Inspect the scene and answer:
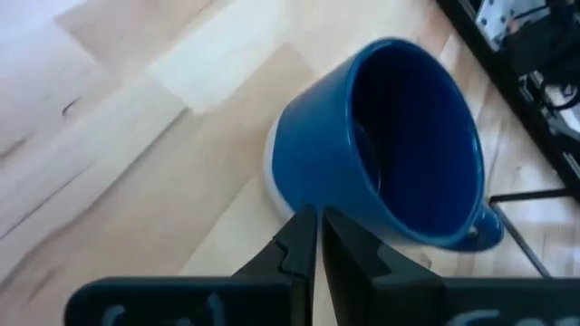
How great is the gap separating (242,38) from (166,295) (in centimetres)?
19.9

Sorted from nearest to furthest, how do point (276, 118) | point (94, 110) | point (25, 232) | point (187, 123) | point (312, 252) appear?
point (312, 252) < point (25, 232) < point (94, 110) < point (187, 123) < point (276, 118)

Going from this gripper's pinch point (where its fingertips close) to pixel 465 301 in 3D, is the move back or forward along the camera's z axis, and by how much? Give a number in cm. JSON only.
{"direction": "back", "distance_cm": 7.4}

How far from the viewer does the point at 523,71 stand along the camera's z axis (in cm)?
36.5

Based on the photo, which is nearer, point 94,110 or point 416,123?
point 94,110

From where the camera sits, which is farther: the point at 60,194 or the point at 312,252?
the point at 60,194

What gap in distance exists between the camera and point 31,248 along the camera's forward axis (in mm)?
126

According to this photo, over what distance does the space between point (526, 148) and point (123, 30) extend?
0.488 m

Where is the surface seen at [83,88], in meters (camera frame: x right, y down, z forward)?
(-0.106, -0.040, 0.148)

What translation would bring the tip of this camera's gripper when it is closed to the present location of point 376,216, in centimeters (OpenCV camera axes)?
(2.5, 0.2, 1.2)

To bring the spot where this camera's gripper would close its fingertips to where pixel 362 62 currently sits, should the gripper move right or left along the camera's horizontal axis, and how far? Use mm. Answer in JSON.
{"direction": "right", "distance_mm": 23}

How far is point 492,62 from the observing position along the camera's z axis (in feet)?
1.221

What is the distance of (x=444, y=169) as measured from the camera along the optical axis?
17.9 centimetres

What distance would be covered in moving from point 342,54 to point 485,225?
0.551 ft

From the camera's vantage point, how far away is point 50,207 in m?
0.132

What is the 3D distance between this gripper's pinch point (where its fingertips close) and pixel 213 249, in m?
0.083

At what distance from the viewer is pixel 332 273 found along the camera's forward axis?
0.086 meters

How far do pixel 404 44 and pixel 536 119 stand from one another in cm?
36.8

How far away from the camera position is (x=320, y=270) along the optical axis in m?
0.198

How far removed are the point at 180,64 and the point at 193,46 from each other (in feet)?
0.052

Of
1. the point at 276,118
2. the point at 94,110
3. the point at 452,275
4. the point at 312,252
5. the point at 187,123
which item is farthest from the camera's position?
the point at 452,275

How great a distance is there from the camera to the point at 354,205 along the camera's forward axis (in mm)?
126

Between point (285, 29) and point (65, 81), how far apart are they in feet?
0.483

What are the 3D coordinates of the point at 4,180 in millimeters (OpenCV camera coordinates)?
(-125, 6, 126)

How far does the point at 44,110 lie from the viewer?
13.8 cm

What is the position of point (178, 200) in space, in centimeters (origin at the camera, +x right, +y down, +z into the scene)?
(-6.3, 1.9, 16.1)

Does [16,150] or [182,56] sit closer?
[16,150]
